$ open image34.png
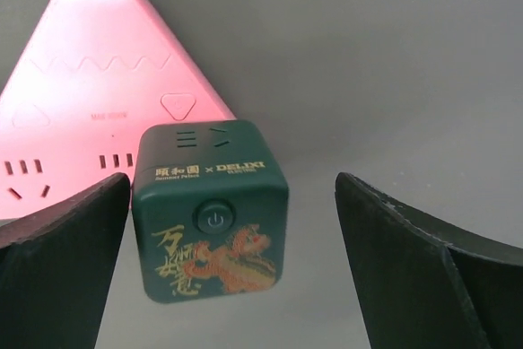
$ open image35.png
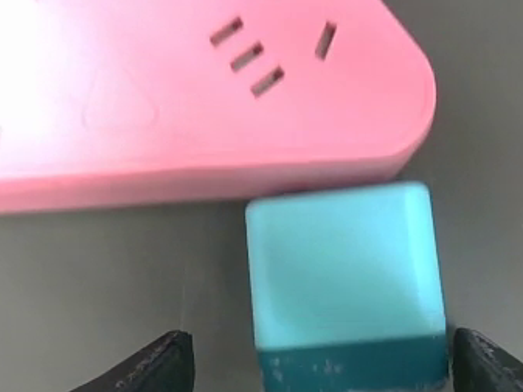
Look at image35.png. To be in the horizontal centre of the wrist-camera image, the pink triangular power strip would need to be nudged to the right.
